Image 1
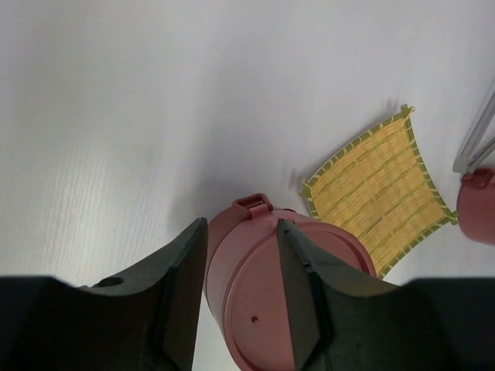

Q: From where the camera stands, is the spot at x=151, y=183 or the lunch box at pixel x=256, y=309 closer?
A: The lunch box at pixel x=256, y=309 sits closer.
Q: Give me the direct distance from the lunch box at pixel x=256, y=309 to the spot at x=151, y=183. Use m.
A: Roughly 0.198 metres in a straight line.
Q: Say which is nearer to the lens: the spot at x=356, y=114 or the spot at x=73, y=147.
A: The spot at x=73, y=147, I think.
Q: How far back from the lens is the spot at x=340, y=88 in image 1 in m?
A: Looks like 0.430 metres.
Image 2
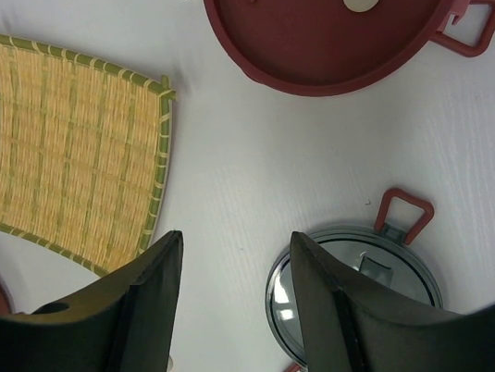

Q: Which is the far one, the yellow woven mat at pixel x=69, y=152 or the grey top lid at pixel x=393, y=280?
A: The yellow woven mat.
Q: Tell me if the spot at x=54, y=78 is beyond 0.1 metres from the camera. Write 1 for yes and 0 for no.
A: 1
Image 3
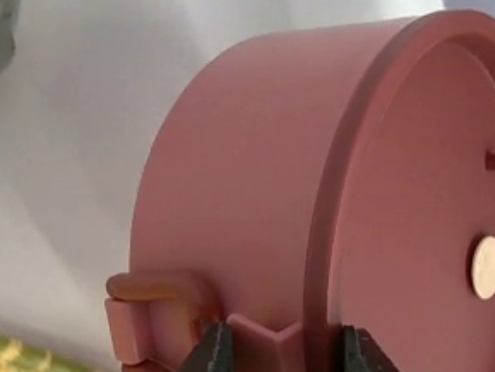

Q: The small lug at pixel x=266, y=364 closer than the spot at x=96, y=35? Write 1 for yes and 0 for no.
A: 1
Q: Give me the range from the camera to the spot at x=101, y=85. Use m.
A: The spot at x=101, y=85 sits about 0.258 metres away.
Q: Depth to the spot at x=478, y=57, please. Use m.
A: Looks like 0.201 metres.
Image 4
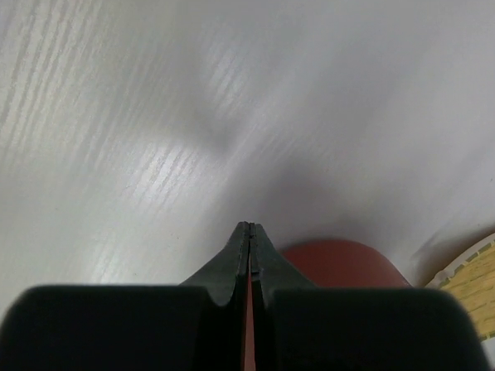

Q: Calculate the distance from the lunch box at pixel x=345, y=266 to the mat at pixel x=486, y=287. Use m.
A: 0.233 metres
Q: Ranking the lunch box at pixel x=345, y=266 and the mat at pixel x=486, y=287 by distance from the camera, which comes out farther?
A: Probably the mat.
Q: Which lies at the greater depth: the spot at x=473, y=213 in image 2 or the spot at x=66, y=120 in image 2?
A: the spot at x=66, y=120 in image 2
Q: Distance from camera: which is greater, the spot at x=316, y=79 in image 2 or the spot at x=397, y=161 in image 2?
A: The spot at x=397, y=161 in image 2, by depth.
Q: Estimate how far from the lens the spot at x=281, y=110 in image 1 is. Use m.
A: Approximately 0.404 metres.
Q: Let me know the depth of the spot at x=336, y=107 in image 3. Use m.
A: It's 0.144 metres away.
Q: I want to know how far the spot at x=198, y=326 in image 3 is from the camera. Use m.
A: Maybe 0.149 metres.
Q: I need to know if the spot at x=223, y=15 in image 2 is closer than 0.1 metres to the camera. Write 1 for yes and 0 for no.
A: 0
